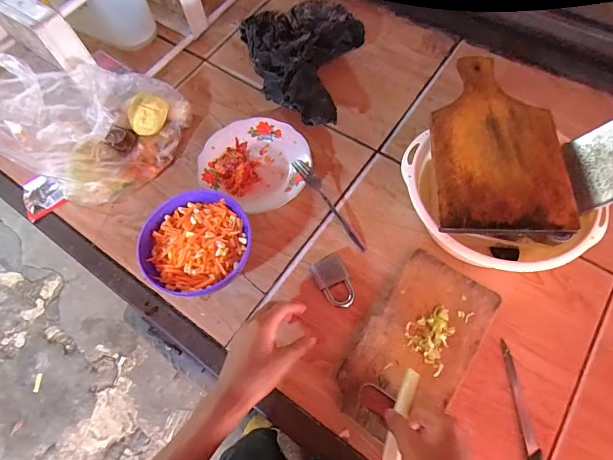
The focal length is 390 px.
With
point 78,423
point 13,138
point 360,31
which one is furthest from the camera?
point 78,423

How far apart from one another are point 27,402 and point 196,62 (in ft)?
4.31

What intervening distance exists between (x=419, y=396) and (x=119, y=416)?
1.21m

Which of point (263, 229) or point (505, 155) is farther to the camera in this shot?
point (263, 229)

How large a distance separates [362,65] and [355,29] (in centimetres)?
6.6

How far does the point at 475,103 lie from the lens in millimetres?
568

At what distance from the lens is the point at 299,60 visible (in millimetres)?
674

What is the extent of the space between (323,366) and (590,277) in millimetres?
406

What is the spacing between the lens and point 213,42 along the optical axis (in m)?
0.81

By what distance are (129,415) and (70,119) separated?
105.9 centimetres

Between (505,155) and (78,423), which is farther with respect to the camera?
(78,423)

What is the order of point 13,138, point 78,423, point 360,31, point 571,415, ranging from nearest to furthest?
point 571,415
point 13,138
point 360,31
point 78,423

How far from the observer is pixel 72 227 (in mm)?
644

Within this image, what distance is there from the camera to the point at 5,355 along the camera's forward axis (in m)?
1.46

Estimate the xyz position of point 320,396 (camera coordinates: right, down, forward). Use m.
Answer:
(0.019, 0.215, 0.511)

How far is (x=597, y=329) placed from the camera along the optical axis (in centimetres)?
53.3

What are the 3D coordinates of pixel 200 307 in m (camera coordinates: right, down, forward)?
(-0.155, 0.113, 0.577)

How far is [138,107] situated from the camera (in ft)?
2.13

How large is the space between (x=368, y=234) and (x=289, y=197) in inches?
5.36

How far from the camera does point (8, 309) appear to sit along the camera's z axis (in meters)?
1.53

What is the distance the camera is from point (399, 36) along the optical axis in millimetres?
795

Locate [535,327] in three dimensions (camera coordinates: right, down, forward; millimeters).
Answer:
(316, 134, 541)

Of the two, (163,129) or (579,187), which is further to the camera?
(163,129)
